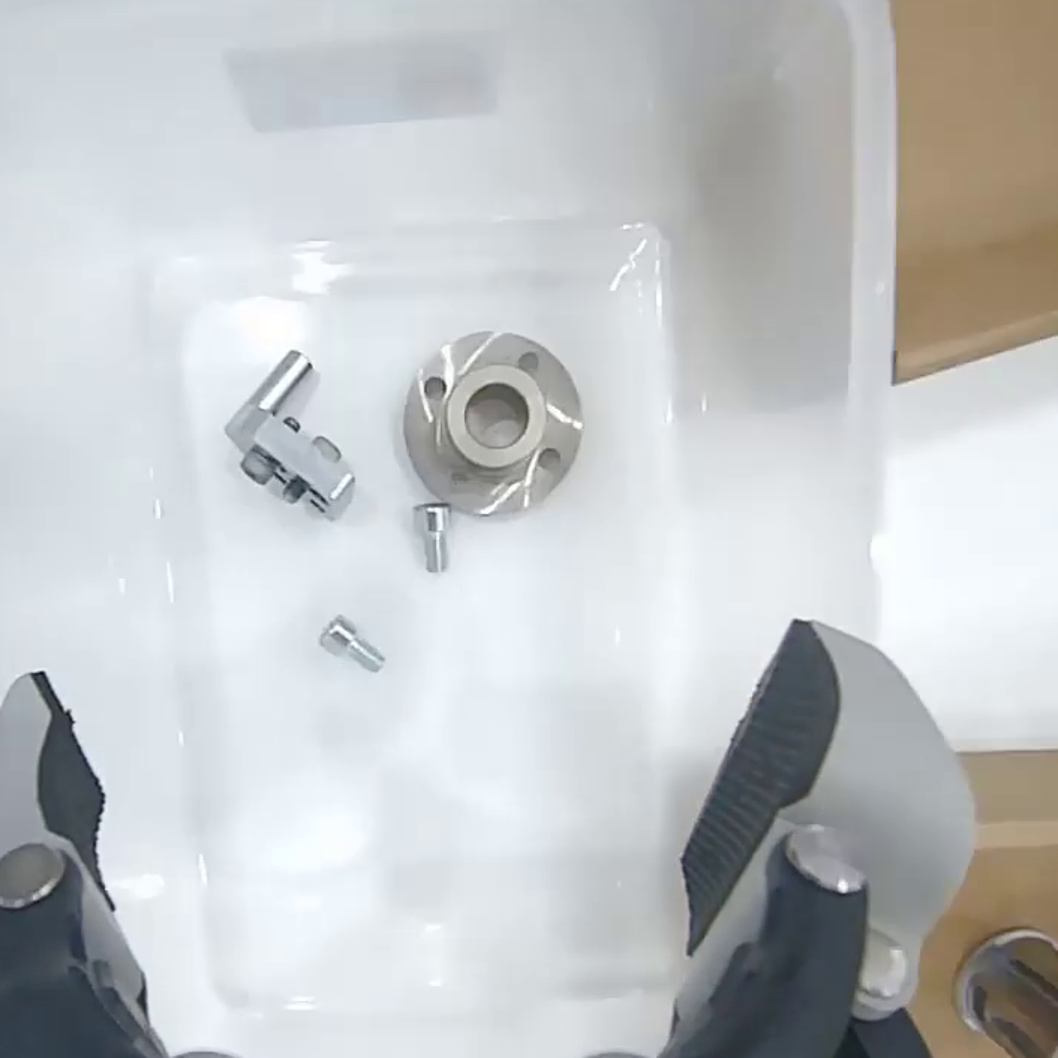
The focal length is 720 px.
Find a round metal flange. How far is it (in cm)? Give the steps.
Location: (495, 412)
Endpoints: (452, 341), (533, 504)
Size in pixels = sqrt((533 - 452)^2 + (504 - 341)^2) = 182 px
True size: about 5.8 cm
Depth = focal length * true size / size in pixels = 720 * 5.8 / 182 = 22.9 cm
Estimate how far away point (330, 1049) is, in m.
0.270
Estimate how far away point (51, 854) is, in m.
0.081
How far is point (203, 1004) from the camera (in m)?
0.267
